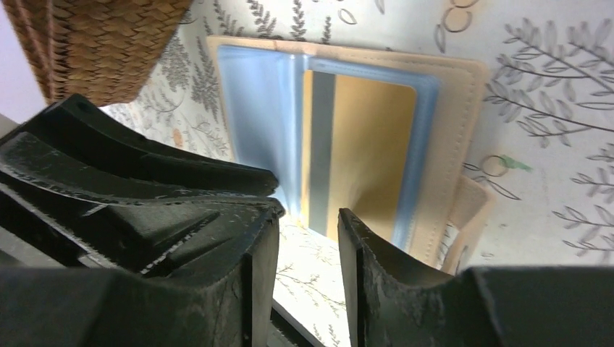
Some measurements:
### Suppose the tan card holder near column 455, row 202 gets nudged to the left in the picture; would it end up more centred?
yes

### Of the two sideways gaps around the brown woven basket near column 95, row 41, is the gap to the left border the smaller one?
yes

